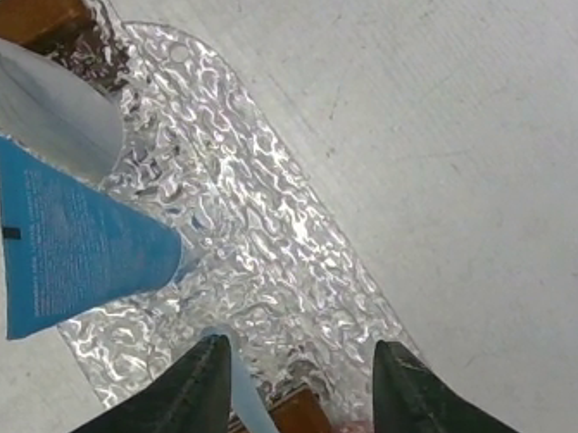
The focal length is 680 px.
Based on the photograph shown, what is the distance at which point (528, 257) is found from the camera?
31.8 centimetres

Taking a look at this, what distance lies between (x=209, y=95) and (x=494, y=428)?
25.6 centimetres

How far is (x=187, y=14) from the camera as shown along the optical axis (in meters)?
0.33

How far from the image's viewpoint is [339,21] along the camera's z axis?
32.9 centimetres

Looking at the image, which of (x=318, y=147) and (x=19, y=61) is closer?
(x=19, y=61)

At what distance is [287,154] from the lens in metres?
0.32

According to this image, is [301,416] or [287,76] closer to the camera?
[301,416]

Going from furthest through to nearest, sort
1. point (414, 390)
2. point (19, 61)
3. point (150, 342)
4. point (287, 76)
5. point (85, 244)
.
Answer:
point (287, 76) > point (150, 342) > point (85, 244) > point (19, 61) > point (414, 390)

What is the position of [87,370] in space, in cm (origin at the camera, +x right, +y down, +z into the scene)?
(-9.0, 6.9, 30.2)

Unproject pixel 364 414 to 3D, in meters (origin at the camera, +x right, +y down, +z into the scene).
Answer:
(0.035, 0.092, 0.309)

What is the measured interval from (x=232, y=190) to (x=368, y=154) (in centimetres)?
6.6

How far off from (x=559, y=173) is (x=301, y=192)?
12.4cm

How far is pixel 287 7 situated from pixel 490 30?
0.10 meters

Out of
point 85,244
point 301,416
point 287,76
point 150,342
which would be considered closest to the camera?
point 85,244

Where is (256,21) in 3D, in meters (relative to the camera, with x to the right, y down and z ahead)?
(-0.015, -0.091, 0.329)

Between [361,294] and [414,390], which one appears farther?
[361,294]

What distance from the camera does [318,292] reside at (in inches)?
12.38

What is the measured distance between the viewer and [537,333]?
0.32m

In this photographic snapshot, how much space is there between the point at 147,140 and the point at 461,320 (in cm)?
16.5

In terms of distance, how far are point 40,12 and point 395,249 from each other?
17.8cm

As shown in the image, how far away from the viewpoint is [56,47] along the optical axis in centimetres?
25.2

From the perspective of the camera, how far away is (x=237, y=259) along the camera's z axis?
31.5 cm

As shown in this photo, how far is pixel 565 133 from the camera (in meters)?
0.33
